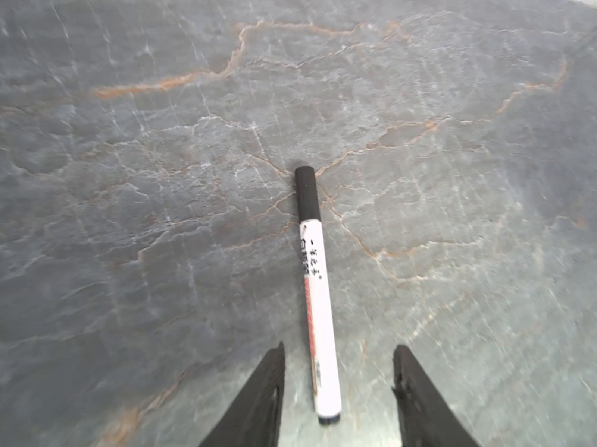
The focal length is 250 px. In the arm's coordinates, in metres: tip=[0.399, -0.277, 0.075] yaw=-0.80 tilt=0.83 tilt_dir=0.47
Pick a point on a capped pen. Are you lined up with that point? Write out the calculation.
Capped pen: at (316, 294)
Going straight down, the gripper lands at: (301, 345)
Offset right in the picture ~ 0.005 m
Offset up in the picture ~ 0.026 m
Picture right, in the arm's axes = (cos(yaw), sin(yaw)) = (cos(-0.80), sin(-0.80)) = (0.697, -0.717)
Picture up, in the arm's axes = (-sin(yaw), cos(yaw)) = (0.717, 0.697)
Move = offset right * picture right + offset up * picture up = 0.005 * (0.697, -0.717) + 0.026 * (0.717, 0.697) = (0.022, 0.015) m
Target = tip + move = (0.399, -0.277) + (0.022, 0.015) = (0.421, -0.262) m
Distance to move = sqrt(0.022**2 + 0.015**2) = 0.027 m
Lined up (within 0.02 m)? 0.027 >= 0.02, so no
